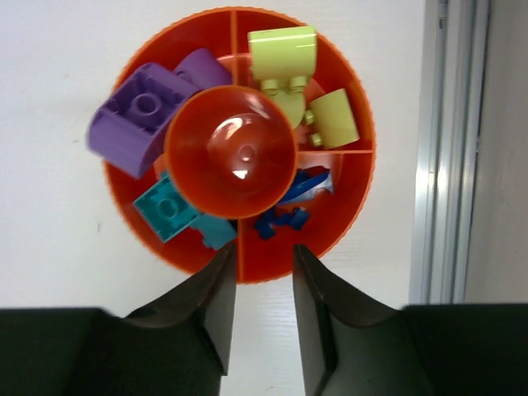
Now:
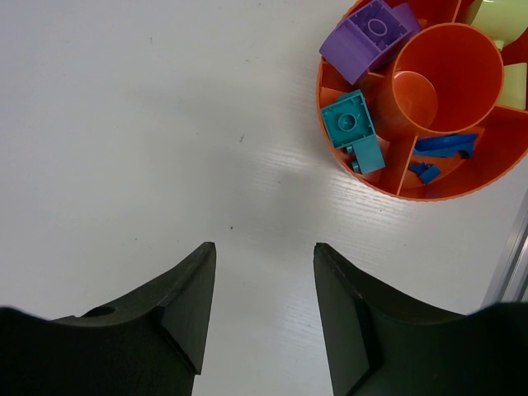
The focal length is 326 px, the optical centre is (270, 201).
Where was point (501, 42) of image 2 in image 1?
[301, 77]
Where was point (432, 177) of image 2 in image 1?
[304, 221]
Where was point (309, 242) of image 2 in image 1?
hidden
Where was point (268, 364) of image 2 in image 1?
out of view
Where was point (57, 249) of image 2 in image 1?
out of view
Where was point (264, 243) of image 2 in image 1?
hidden
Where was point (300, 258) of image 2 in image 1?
hidden
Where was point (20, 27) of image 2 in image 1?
out of view
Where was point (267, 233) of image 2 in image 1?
hidden
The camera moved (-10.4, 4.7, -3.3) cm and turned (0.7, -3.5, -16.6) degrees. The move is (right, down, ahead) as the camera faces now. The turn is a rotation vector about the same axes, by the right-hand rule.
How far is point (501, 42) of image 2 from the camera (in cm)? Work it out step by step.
Same point in image 1: (301, 77)
Lens distortion: small
With the camera's turn undone = (301, 77) rotated by (-0.7, 3.5, 16.6) degrees = (355, 97)
Disparity in x = 355 - 501 = -146 px
Pixels from centre = 355 - 270 = 85 px
Depth = (focal length * move right - pixels from centre * move ahead) / disparity = (326 * (-10.4) - 85 * (-3.3)) / (-146) = (-3390.4 - (-280.5)) / (-146) = -3109.9 / (-146) = 21.3 cm
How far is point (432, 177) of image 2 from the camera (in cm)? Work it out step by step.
Same point in image 1: (304, 221)
Lens distortion: small
With the camera's turn undone = (304, 221) rotated by (-0.7, 3.5, 16.6) degrees = (316, 237)
Disparity in x = 316 - 432 = -116 px
Pixels from centre = 316 - 270 = 46 px
Depth = (focal length * move right - pixels from centre * move ahead) / disparity = (326 * (-10.4) - 46 * (-3.3)) / (-116) = (-3390.4 - (-151.8)) / (-116) = -3238.6 / (-116) = 27.9 cm
